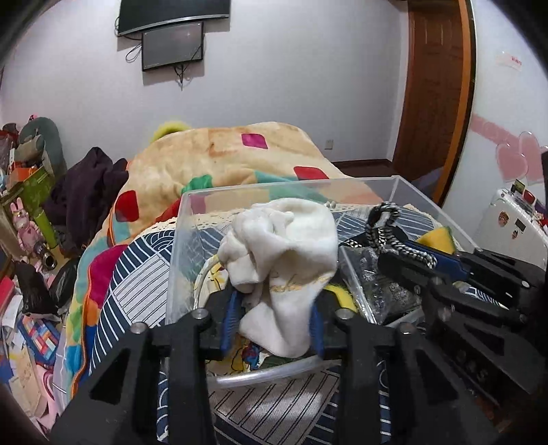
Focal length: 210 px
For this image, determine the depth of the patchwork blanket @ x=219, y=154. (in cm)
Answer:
59.4 cm.
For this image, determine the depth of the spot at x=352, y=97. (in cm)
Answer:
153.0 cm.
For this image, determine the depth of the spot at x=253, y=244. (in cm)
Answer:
8.9 cm.
